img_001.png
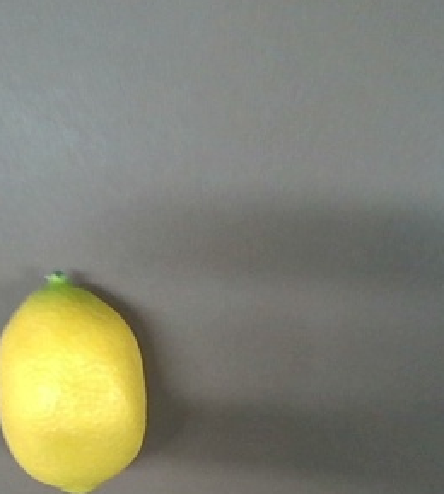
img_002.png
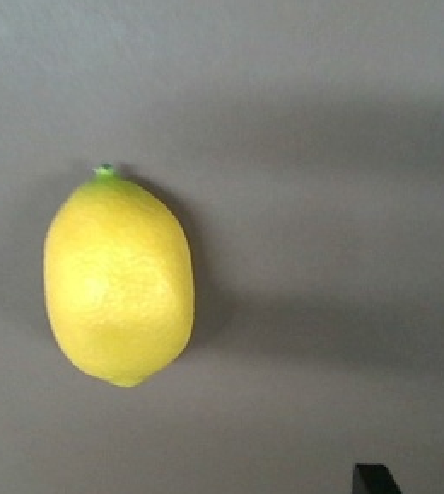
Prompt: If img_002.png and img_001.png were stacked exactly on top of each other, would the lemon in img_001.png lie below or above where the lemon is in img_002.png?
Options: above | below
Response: below

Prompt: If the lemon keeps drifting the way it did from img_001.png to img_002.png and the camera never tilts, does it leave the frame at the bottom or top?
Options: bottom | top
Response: top

